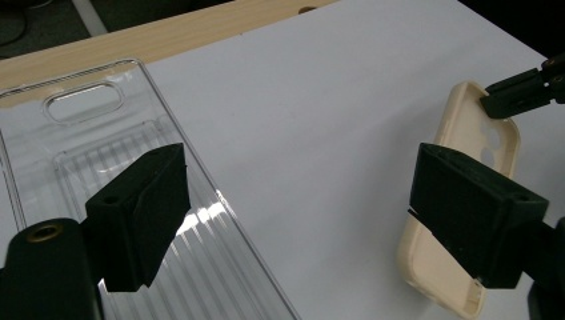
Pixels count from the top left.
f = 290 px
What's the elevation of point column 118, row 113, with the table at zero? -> It's 0.0 inches up.
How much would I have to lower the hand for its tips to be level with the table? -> The tips are 5.6 inches up.
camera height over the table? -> The camera is at 9.3 inches.
